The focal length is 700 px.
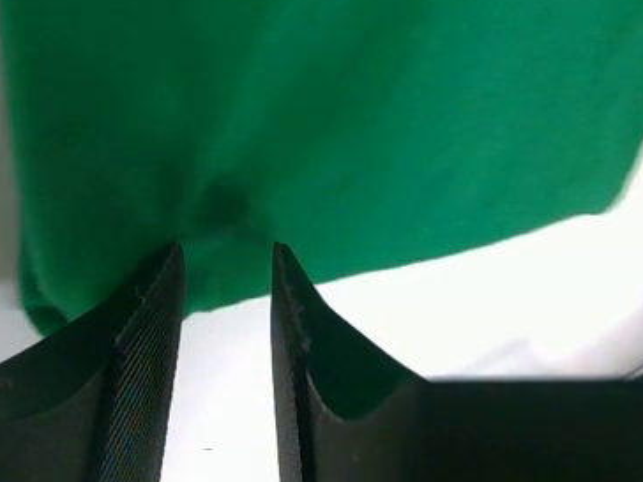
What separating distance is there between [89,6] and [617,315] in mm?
386

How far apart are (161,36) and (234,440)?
0.152 m

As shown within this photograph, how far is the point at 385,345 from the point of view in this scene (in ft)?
0.830

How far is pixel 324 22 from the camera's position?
13.4 cm

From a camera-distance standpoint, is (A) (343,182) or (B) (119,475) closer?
(B) (119,475)

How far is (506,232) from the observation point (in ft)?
0.790

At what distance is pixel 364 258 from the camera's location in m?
0.193

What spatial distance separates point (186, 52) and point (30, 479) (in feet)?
0.272

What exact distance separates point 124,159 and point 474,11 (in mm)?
90

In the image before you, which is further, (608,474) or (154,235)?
(154,235)

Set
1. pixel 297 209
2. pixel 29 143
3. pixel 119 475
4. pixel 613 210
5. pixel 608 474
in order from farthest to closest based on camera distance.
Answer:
pixel 613 210, pixel 297 209, pixel 29 143, pixel 119 475, pixel 608 474

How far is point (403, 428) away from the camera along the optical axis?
39mm

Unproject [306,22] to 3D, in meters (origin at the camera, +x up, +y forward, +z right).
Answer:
(0.042, 0.131, -0.003)

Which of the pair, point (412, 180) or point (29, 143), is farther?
point (412, 180)

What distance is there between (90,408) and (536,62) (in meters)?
0.158

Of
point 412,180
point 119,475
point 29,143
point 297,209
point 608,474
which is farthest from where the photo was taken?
point 412,180

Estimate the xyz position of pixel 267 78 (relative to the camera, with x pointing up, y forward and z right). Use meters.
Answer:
(0.032, 0.132, -0.011)

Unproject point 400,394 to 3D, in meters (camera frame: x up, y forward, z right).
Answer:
(-0.009, 0.041, 0.004)

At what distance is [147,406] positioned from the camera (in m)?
0.107

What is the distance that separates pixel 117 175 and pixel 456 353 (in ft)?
0.686

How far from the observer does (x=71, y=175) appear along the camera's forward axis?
0.380ft

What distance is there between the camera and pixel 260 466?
0.823 feet

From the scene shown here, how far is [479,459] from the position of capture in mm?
33
